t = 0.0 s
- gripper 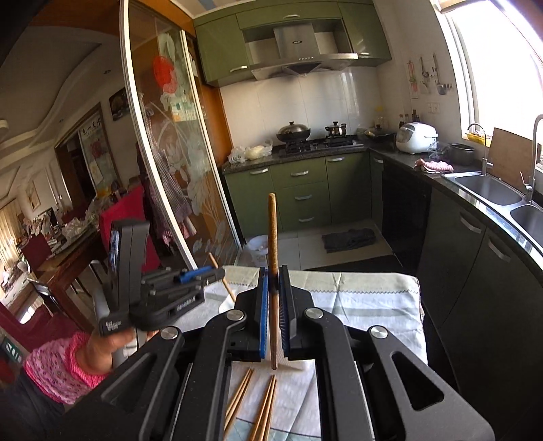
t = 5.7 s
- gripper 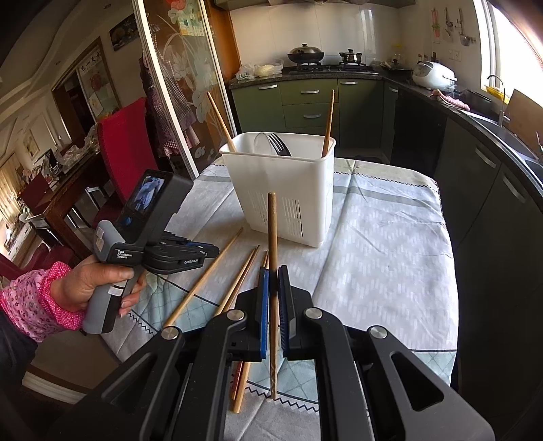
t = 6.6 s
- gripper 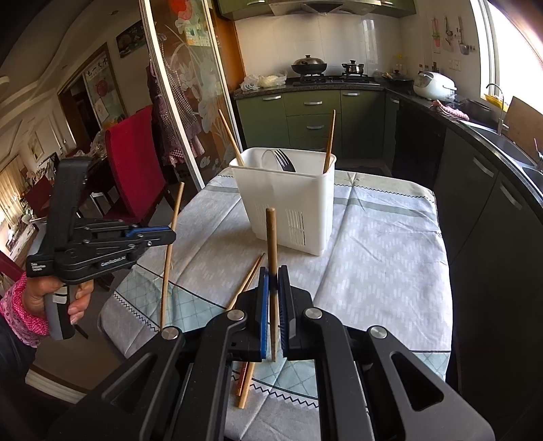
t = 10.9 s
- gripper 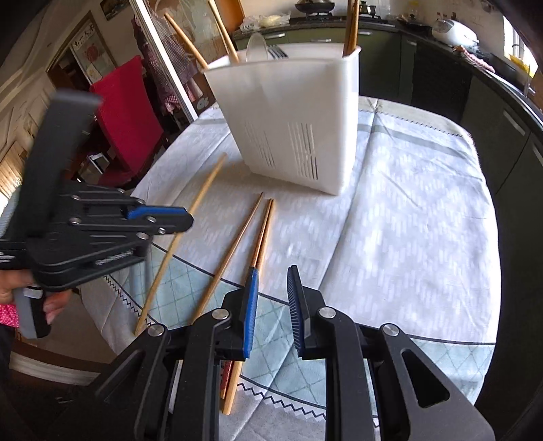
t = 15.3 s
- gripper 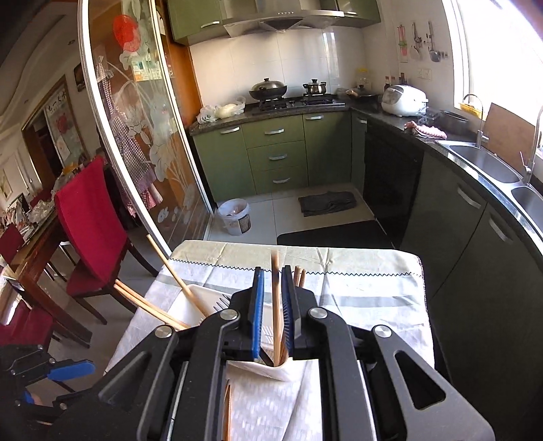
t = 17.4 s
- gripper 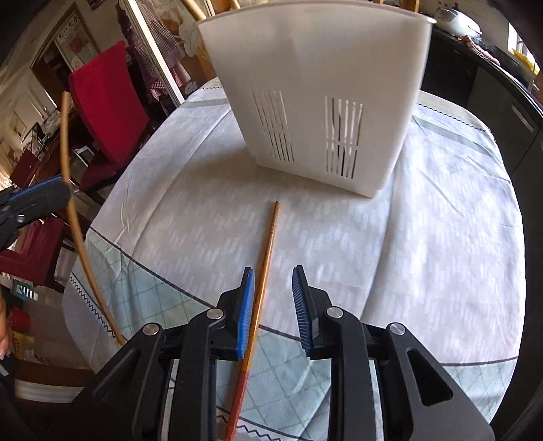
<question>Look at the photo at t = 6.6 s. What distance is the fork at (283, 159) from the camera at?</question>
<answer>30cm or so.</answer>
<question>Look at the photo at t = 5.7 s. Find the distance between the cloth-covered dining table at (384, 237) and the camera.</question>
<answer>31cm.</answer>
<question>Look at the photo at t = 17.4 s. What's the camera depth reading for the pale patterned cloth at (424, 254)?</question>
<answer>I'd say 14cm.</answer>
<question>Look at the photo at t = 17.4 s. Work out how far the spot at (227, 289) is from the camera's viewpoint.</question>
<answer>That's 16cm.</answer>
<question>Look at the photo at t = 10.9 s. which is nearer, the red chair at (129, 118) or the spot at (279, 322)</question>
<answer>The closer one is the spot at (279, 322).</answer>
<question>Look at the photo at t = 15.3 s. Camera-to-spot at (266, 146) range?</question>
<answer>Maybe 158cm.</answer>
